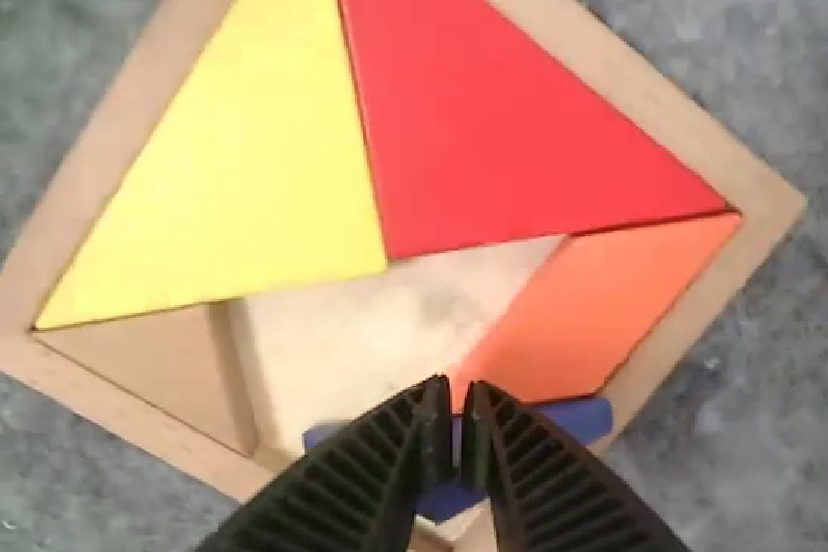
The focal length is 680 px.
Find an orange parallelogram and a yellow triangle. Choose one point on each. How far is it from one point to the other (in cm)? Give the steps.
Orange parallelogram: pixel (590, 307), depth ≈ 14.2 cm
Yellow triangle: pixel (244, 185), depth ≈ 12.7 cm
Difference in the image plane ≈ 7.0 cm
Depth difference = 14.2 - 12.7 = 1.5 cm
Distance = sqrt(difference in the image plane^2 + depth difference^2) = sqrt(7.0^2 + 1.5^2) = 7.2 cm
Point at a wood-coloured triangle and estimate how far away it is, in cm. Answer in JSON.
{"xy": [159, 359], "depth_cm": 13.5}
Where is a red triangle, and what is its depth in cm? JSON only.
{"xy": [499, 109], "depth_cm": 12.8}
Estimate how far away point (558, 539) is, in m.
0.089
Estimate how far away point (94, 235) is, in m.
0.127
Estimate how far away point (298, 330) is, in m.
0.143
